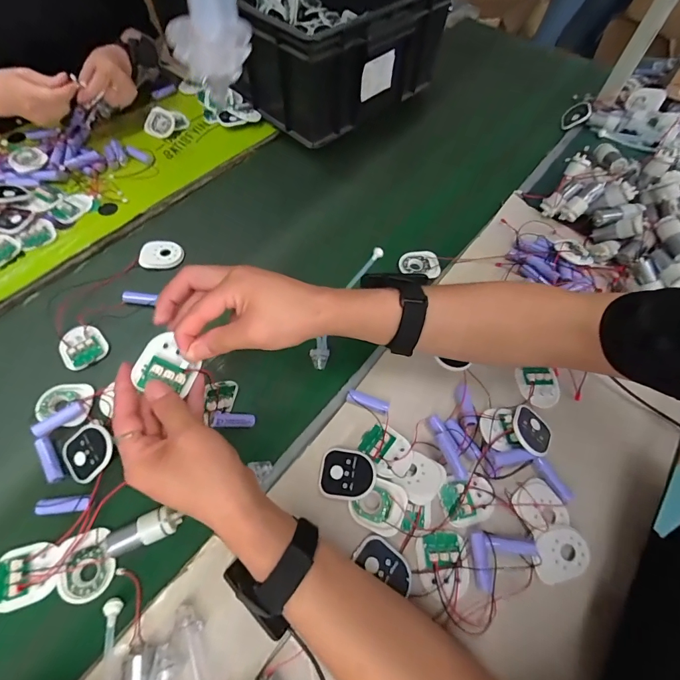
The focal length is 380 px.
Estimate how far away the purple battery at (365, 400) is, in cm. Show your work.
Edge pixels: (347, 394), (389, 410)
Physical size: about 5.1 cm
Size in pixels = sqrt((389 - 347)^2 + (410 - 394)^2) = 45 px
Depth = focal length * physical size / size in pixels = 380 * 5.1 / 45 = 43.1 cm
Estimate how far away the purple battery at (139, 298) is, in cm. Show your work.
Edge pixels: (121, 296), (156, 301)
Physical size: about 4.7 cm
Size in pixels = sqrt((156 - 121)^2 + (301 - 296)^2) = 35 px
Depth = focal length * physical size / size in pixels = 380 * 4.7 / 35 = 51.0 cm
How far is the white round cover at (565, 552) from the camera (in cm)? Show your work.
Edge pixels: (561, 525), (561, 583)
Physical size: about 5.6 cm
Size in pixels = 583 - 525 = 58 px
Depth = focal length * physical size / size in pixels = 380 * 5.6 / 58 = 36.7 cm
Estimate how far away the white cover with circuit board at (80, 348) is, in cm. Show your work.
Edge pixels: (60, 358), (103, 336)
Physical size: about 6.0 cm
Size in pixels = sqrt((103 - 60)^2 + (358 - 336)^2) = 48 px
Depth = focal length * physical size / size in pixels = 380 * 6.0 / 48 = 47.5 cm
